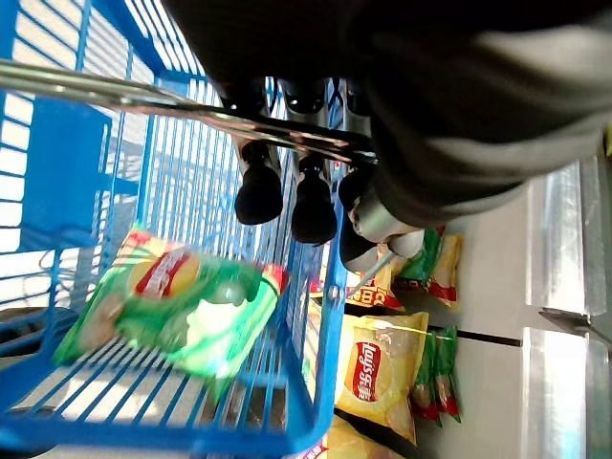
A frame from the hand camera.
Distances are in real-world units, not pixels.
Q1. How far apart, point to point, are the spot at pixel (390, 354) and the spot at pixel (207, 65)?
A1. approx. 80.2 centimeters

Q2. distance from camera to the spot at pixel (144, 180)?
A2. approx. 34.2 centimeters

Q3. Between the spot at pixel (54, 135) and the spot at pixel (144, 180), what's the distance?
A3. approx. 12.2 centimeters

Q4. Tell me the distance from the viewpoint to the spot at pixel (273, 135).
A4. approx. 10.8 centimeters

Q5. Say how much deeper the spot at pixel (62, 285) sits than the spot at pixel (32, 81).
A5. approx. 16.8 centimeters

Q6. Estimate the camera's range to the spot at pixel (207, 65).
A6. approx. 7.5 centimeters

